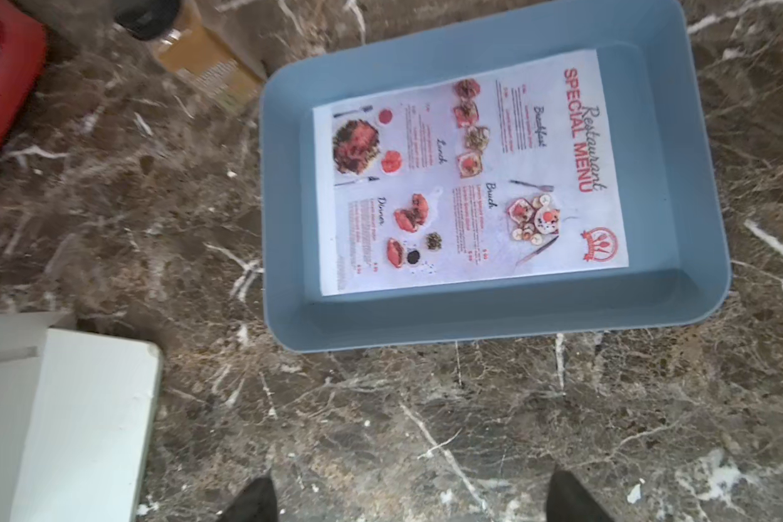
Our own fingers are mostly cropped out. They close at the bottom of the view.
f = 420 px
To be in line with the blue tray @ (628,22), the fingertips should slide five inches right.
To bring the jaws onto the blue tray vertically in the wrist view, the gripper should travel four inches up.
Looking down the gripper's axis, the fingertips are behind the menu @ (469,182) by nine inches.
The forward distance from the fingertips along the tool axis to the blue tray is nine inches.
